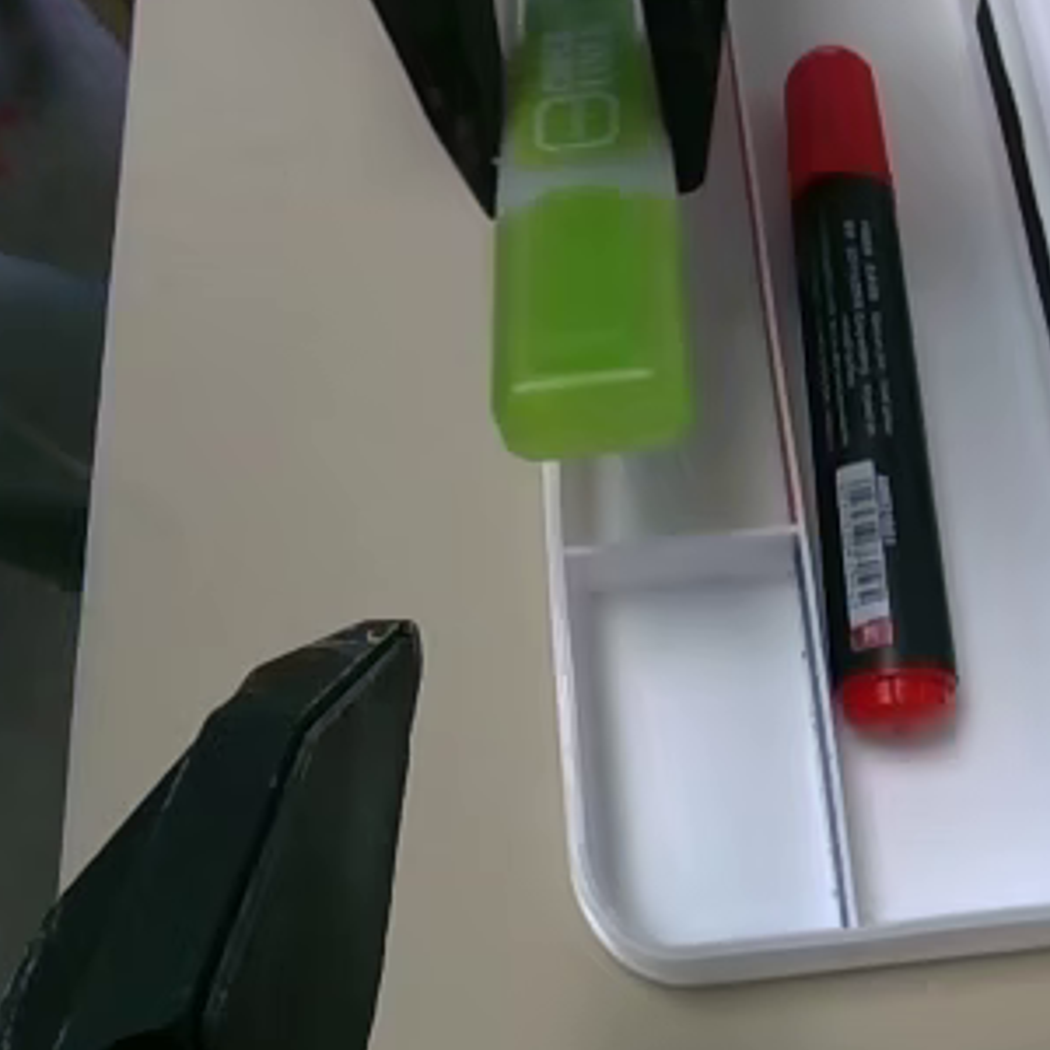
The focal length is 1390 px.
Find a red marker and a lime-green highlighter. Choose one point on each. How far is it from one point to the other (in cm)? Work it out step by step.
Red marker: at (866, 418), depth ≈ 21.4 cm
Lime-green highlighter: at (596, 348), depth ≈ 17.6 cm
Gap in the image plane ≈ 3.9 cm
Depth gap = 21.4 - 17.6 = 3.8 cm
Total distance = √(gap in the image plane² + depth gap²) = √(3.9² + 3.8²) = 5.4 cm
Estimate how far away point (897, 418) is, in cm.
21.5
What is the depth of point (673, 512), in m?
0.224
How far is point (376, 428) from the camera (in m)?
0.233
